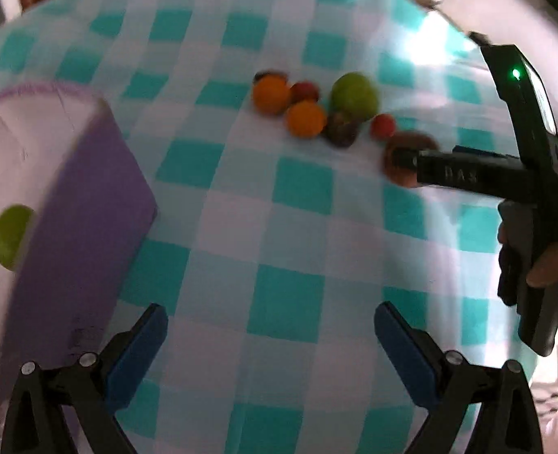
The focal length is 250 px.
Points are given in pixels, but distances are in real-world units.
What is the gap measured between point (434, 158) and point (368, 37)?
25.3 centimetres

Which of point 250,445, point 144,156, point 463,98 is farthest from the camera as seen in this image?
point 463,98

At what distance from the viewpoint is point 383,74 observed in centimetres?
28.3

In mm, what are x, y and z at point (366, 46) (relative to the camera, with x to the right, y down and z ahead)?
(123, -251, 267)

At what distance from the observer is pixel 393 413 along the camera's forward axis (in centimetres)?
16.0

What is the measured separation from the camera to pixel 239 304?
0.180 meters

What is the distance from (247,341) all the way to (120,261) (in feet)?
0.371

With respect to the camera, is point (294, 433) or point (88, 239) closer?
point (88, 239)

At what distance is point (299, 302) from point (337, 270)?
0.141 ft

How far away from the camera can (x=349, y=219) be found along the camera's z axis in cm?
22.6

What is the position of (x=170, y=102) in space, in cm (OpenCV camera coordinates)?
(-12.6, -14.7, 25.0)

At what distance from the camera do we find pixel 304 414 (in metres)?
0.153

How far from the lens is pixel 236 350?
0.166 m

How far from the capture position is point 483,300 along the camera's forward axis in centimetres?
21.5

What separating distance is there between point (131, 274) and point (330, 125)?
23.6 cm

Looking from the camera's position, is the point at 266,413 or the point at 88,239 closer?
the point at 88,239

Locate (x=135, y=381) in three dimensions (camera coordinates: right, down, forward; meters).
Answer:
(-0.051, 0.055, 0.066)

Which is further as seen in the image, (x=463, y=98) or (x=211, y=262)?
(x=463, y=98)

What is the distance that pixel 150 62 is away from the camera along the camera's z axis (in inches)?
10.26

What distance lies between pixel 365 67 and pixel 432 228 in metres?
0.229

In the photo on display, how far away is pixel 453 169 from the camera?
0.127 metres

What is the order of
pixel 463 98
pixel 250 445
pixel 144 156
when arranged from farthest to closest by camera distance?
pixel 463 98 → pixel 144 156 → pixel 250 445

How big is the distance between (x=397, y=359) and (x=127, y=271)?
193 mm
